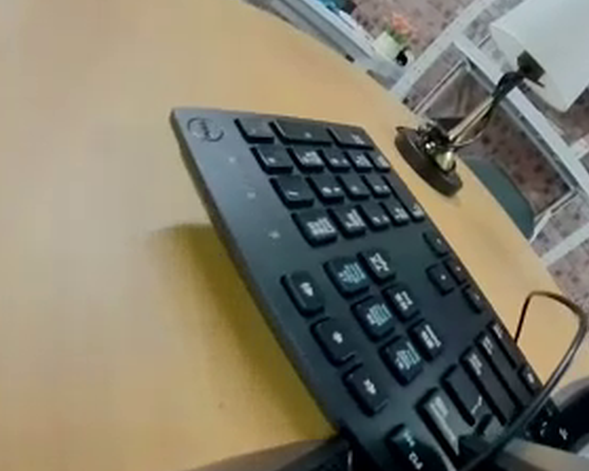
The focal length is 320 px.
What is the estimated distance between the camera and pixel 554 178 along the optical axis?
1.45 m

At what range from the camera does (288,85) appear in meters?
0.38

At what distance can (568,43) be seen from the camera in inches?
10.47

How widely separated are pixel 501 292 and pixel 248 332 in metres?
0.33

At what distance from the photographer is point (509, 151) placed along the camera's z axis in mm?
1580

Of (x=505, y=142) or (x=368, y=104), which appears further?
(x=505, y=142)

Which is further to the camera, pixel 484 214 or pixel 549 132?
pixel 549 132

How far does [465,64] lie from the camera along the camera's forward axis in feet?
5.10

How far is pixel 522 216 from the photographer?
0.94m

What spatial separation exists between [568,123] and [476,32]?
2.486ft

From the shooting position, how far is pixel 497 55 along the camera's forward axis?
102.8 centimetres

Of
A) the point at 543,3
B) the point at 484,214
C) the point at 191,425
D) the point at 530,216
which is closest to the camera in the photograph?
the point at 191,425

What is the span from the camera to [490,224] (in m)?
0.51

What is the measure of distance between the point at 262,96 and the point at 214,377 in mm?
281

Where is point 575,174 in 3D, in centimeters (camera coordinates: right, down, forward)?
(107.6, -28.8, 94.1)

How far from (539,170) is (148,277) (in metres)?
2.04

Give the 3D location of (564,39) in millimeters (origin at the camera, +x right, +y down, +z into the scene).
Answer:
(298, -256, 267)
